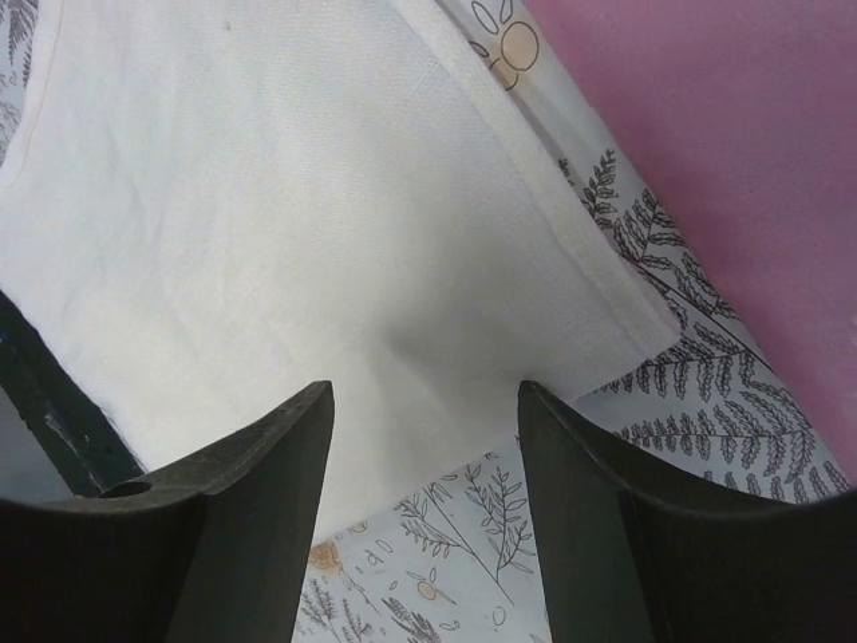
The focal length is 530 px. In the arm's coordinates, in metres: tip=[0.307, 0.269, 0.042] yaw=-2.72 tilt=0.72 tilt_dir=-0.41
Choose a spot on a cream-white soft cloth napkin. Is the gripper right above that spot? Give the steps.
Cream-white soft cloth napkin: pixel (263, 197)
Spot straight below the gripper: (459, 367)
Error right in the picture: about -0.084 m
Error up in the picture: about 0.047 m
Picture right, in the arm's axes = (cos(yaw), sin(yaw)) = (cos(-2.72), sin(-2.72)) = (-0.912, -0.409)
Picture up, in the arm's axes = (-sin(yaw), cos(yaw)) = (0.409, -0.912)
Move = error right * picture right + error up * picture up = -0.084 * (-0.912, -0.409) + 0.047 * (0.409, -0.912) = (0.096, -0.009) m
Target = tip + move = (0.307, 0.269) + (0.096, -0.009) = (0.403, 0.260) m
Distance to move = sqrt(0.096^2 + (-0.009)^2) = 0.096 m
Lined up (within 0.02 m)? 0.096 >= 0.02, so no
